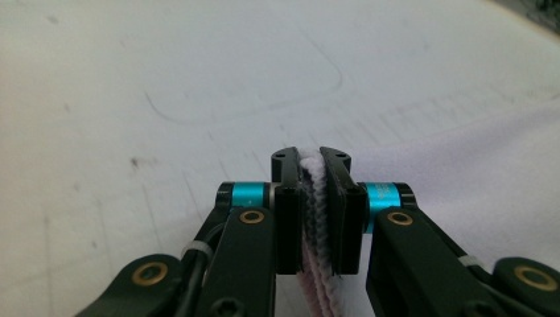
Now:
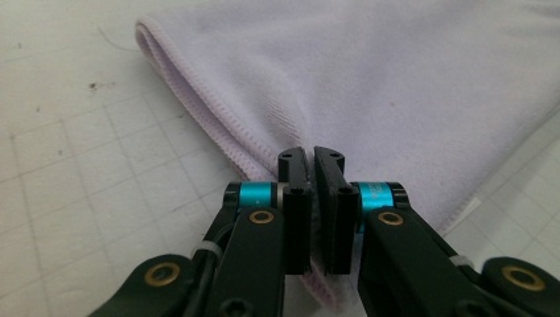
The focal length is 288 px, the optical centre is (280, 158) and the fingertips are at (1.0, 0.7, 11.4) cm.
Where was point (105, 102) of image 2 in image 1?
[145, 182]
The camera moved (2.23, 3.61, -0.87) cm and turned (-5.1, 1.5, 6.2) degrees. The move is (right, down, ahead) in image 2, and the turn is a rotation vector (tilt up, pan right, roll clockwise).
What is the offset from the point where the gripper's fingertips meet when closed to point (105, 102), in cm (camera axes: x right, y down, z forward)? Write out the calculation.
In image 1: (145, 182)
Lens distortion: small
With the camera's turn undone = (145, 182) rotated by (5.1, -1.5, -6.2) degrees = (139, 171)
Disparity in y = 171 - 102 = 69 px
Pixels from centre = 171 - 158 = 13 px
Depth = (focal length × move down - pixels from centre × move ahead) / disparity = (288 × 3.61 - 13 × (-0.87)) / 69 = (1039.68 - (-11.31)) / 69 = 1050.99 / 69 = 15.2 cm
Right of the camera ≈ -9.4 cm
Down from the camera ≈ -3.0 cm
Offset = (right, down, depth) - fingertips = (-9.4, -3.0, 15.2) - (1.0, 0.7, 11.4) = (-10.4, -3.7, 3.8) cm
Between the fingers? no
